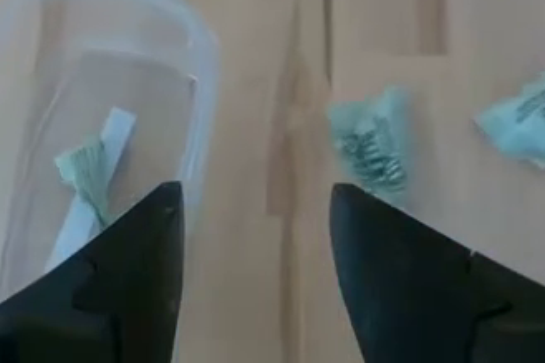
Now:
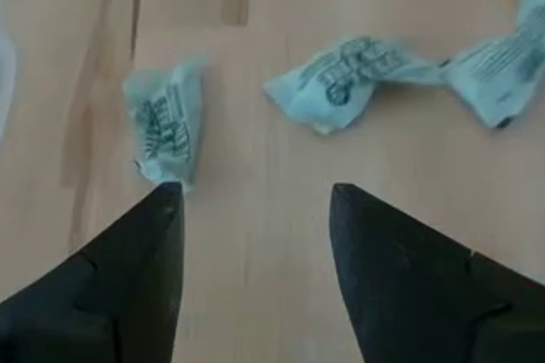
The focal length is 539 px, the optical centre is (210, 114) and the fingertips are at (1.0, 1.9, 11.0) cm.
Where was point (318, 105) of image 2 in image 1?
[539, 140]
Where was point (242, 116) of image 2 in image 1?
[449, 149]
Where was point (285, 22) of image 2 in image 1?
[490, 50]
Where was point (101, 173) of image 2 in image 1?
[307, 204]
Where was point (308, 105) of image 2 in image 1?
[528, 140]
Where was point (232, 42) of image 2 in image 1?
[434, 71]
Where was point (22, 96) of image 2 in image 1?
[221, 126]
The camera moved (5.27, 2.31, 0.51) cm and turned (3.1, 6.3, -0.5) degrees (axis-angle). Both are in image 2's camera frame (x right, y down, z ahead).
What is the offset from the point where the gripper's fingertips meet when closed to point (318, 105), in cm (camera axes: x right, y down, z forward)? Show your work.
Same point in image 1: (539, 140)
Lens distortion: small
With the camera's turn undone = (539, 140) rotated by (-3.1, -6.3, 0.5) degrees = (463, 169)
Disparity in x = 463 - 318 = 145 px
Pixels from centre = 463 - 210 = 253 px
Depth = (focal length × move right - pixels from centre × move ahead) / disparity = (539 × 5.27 - 253 × 0.51) / 145 = (2840.53 - 129.03) / 145 = 2711.5 / 145 = 18.7 cm
Right of the camera = (x - centre x) × depth / focal length = (318 - 210) × 18.7 / 539 = 3.7 cm
Down from the camera = (y - centre y) × depth / focal length = (105 - 114) × 18.7 / 539 = -0.3 cm
Offset = (right, down, depth) - fingertips = (3.7, -0.3, 18.7) - (1.0, 1.9, 11.0) = (2.7, -2.2, 7.7) cm
Is that point where the fingertips would close? no
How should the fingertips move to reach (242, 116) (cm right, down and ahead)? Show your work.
Same point in image 1: (449, 149)
Lens distortion: small
With the camera's turn undone = (449, 149) rotated by (-3.1, -6.3, 0.5) degrees = (382, 178)
Disparity in x = 382 - 242 = 140 px
Pixels from centre = 382 - 210 = 172 px
Depth = (focal length × move right - pixels from centre × move ahead) / disparity = (539 × 5.27 - 172 × 0.51) / 140 = (2840.53 - 87.72) / 140 = 2752.81 / 140 = 19.7 cm
Right of the camera = (x - centre x) × depth / focal length = (242 - 210) × 19.7 / 539 = 1.2 cm
Down from the camera = (y - centre y) × depth / focal length = (116 - 114) × 19.7 / 539 = 0.1 cm
Offset = (right, down, depth) - fingertips = (1.2, 0.1, 19.7) - (1.0, 1.9, 11.0) = (0.2, -1.8, 8.7) cm
Is that point where the fingertips would close? no
